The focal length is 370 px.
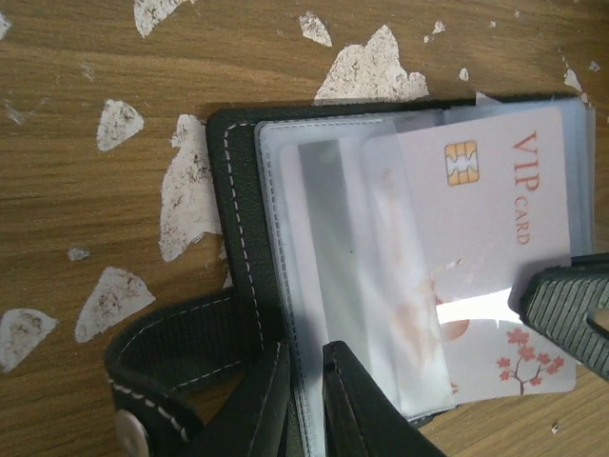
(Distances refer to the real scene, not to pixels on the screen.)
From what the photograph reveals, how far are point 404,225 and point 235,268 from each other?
4.8 cm

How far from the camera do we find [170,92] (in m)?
0.084

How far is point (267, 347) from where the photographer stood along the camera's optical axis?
0.089 meters

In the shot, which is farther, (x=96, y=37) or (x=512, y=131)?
(x=512, y=131)

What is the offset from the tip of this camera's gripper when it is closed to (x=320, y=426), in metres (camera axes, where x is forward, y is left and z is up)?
(0.005, -0.004, -0.018)

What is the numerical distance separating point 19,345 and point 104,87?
55mm

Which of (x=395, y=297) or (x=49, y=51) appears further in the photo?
(x=395, y=297)

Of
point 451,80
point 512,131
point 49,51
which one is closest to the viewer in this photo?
point 49,51

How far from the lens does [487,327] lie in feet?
0.373

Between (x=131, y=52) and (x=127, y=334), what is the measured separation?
61mm

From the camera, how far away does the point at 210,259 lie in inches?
3.57

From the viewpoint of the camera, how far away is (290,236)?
9.3cm

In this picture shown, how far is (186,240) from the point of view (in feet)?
0.288

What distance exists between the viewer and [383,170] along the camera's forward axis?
0.102 m

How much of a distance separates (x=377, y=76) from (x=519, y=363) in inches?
3.90

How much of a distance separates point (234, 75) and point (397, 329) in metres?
0.081

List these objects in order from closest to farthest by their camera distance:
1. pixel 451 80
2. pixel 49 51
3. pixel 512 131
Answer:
pixel 49 51 → pixel 512 131 → pixel 451 80

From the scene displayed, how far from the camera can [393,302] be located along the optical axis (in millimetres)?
106

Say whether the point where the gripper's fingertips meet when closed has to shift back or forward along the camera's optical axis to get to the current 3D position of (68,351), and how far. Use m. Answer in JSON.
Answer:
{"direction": "back", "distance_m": 0.017}

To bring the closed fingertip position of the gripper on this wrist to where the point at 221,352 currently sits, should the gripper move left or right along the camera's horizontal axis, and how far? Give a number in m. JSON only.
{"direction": "left", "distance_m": 0.021}

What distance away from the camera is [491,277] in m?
0.110

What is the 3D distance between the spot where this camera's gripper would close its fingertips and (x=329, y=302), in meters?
0.017

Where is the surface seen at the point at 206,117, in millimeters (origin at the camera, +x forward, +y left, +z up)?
(88, 23, 27)

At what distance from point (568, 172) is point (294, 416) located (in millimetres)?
130

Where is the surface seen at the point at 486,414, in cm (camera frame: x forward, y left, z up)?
(14.4, -7.1, -7.1)

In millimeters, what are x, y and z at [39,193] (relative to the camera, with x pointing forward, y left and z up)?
(74, 53, 8)

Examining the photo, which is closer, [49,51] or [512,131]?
[49,51]
